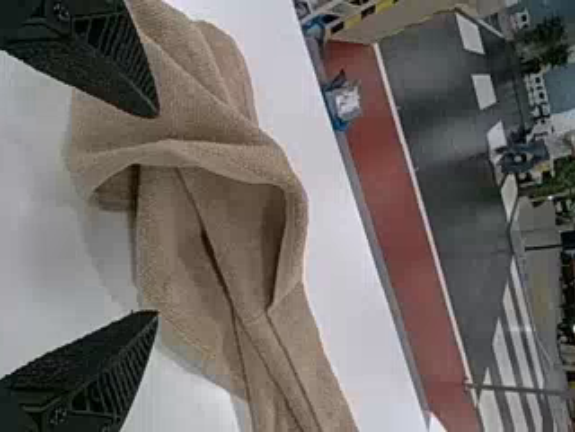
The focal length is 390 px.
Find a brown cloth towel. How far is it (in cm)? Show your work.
Pixel: (202, 193)
Opposite edges: (134, 265), (302, 187)
Span in the image = sqrt((302 - 134)**2 + (265 - 187)**2) = 185 px
Real span ~ 11.7 cm
Depth = focal length * real span / span in the image = 390 * 11.7 / 185 = 24.7 cm
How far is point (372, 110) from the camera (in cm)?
264.4
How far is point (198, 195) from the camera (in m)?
0.259
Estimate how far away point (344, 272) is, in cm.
45.5
